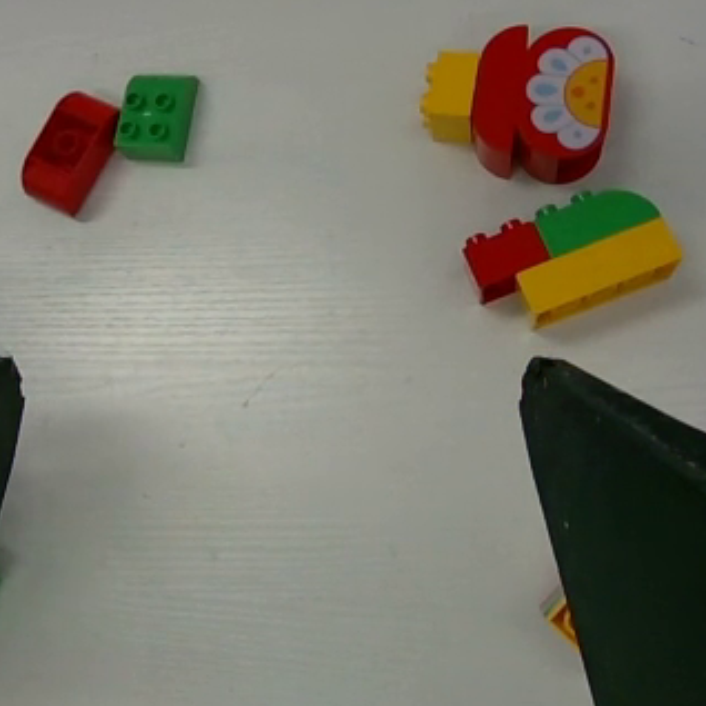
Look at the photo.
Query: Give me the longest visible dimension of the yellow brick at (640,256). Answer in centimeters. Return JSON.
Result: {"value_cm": 6.3}
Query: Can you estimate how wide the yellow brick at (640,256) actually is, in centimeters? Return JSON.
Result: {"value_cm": 2.3}
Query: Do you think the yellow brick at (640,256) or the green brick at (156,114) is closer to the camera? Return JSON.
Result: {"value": "yellow brick"}
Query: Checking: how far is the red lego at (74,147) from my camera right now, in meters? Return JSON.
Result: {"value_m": 0.444}
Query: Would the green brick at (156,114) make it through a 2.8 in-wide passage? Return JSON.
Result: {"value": true}
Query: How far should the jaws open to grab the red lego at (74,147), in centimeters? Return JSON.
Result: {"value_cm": 3.7}
